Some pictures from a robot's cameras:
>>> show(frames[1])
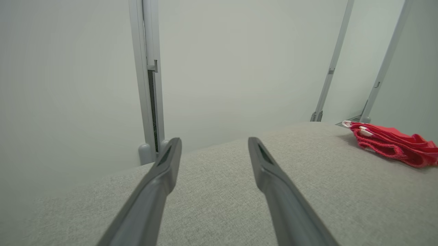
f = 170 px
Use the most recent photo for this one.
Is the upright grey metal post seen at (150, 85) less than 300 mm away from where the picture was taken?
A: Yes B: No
B: No

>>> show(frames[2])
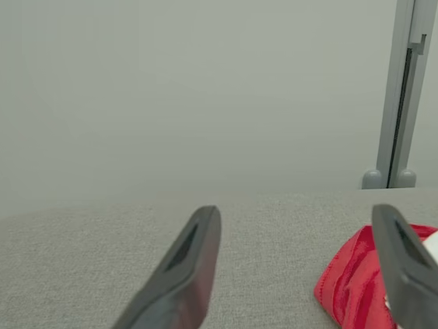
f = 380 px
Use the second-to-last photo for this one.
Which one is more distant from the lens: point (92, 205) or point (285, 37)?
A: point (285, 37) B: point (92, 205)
A: point (285, 37)

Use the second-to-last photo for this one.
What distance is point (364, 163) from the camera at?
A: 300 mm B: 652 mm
A: 300 mm

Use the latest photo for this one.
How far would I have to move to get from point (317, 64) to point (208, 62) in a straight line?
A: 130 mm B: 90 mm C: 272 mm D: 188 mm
D: 188 mm

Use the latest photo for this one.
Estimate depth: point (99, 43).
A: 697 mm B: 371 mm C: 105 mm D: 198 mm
A: 697 mm

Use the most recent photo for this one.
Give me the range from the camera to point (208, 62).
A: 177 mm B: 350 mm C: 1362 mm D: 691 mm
D: 691 mm

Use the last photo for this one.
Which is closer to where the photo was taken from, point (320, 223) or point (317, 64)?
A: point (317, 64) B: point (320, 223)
B: point (320, 223)

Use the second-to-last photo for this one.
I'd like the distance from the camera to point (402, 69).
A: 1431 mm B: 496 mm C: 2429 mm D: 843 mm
D: 843 mm

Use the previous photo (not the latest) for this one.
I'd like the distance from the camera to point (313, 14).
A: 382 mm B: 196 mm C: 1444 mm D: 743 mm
D: 743 mm

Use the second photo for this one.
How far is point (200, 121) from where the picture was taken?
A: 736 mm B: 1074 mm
A: 736 mm

